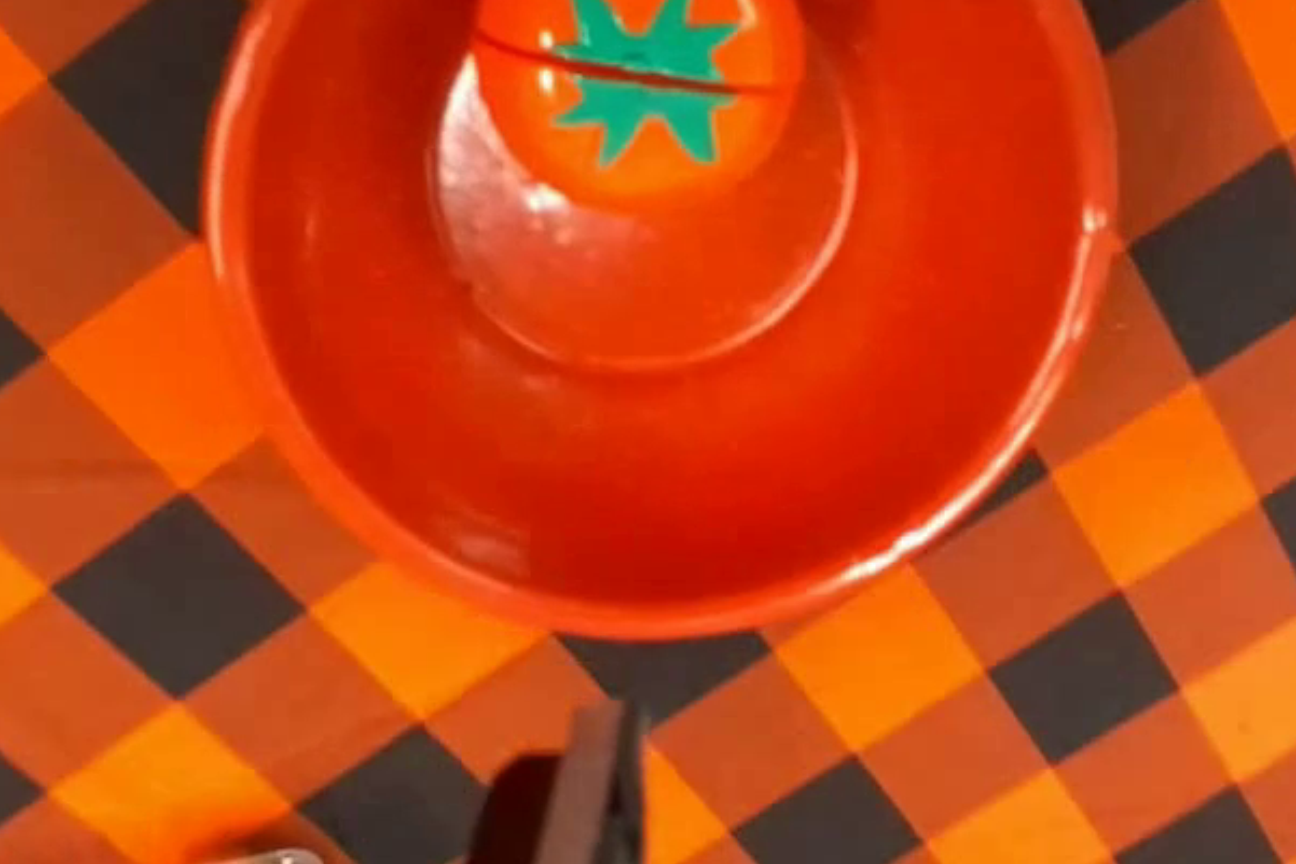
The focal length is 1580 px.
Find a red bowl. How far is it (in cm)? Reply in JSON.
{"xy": [643, 500], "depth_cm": 33.4}
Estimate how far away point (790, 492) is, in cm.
33.0
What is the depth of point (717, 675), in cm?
39.2
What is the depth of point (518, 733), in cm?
39.6
